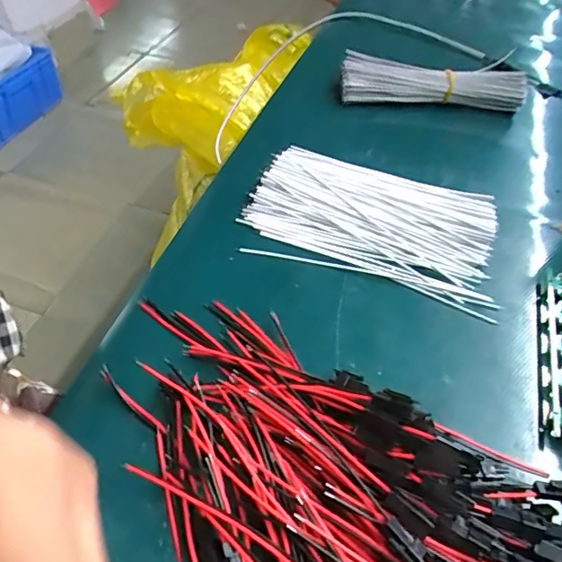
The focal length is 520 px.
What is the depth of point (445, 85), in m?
0.404
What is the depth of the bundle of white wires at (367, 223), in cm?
32.0
